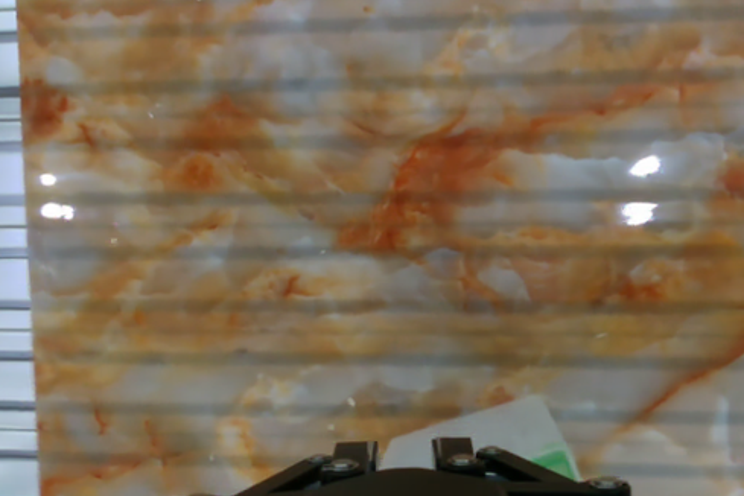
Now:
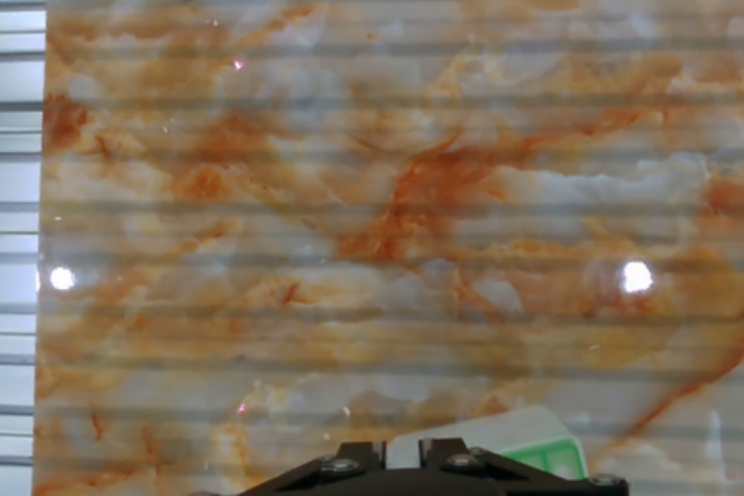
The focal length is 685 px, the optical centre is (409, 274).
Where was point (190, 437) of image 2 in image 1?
[196, 429]
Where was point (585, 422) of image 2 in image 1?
[590, 409]
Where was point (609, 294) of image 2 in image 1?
[618, 281]
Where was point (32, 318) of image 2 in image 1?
[27, 314]
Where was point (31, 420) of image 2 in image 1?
[33, 415]
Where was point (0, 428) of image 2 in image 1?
[3, 423]
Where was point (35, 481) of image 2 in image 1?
[42, 475]
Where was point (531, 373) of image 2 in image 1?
[537, 362]
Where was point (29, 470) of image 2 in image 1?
[35, 464]
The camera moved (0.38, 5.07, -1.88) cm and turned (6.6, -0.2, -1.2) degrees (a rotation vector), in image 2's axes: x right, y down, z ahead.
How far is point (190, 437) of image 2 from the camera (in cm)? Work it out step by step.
Match in image 1: (196, 429)
Lens distortion: small
With the camera's turn undone = (196, 429) rotated by (-6.6, 0.2, 1.2) degrees = (187, 510)
Parallax in y = 510 - 437 = 73 px
Pixels from centre = 510 - 274 = 236 px
Depth = (focal length * move down - pixels from centre * move ahead) / parallax = (685 * 5.07 - 236 * (-1.88)) / 73 = (3472.95 - (-443.68)) / 73 = 3916.63 / 73 = 53.7 cm
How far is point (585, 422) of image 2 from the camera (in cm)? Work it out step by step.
Match in image 1: (590, 409)
Lens distortion: small
With the camera's turn undone = (590, 409) rotated by (-6.6, 0.2, 1.2) degrees = (594, 497)
Parallax in y = 497 - 422 = 75 px
Pixels from centre = 497 - 274 = 223 px
Depth = (focal length * move down - pixels from centre * move ahead) / parallax = (685 * 5.07 - 223 * (-1.88)) / 75 = (3472.95 - (-419.24)) / 75 = 3892.19 / 75 = 51.9 cm
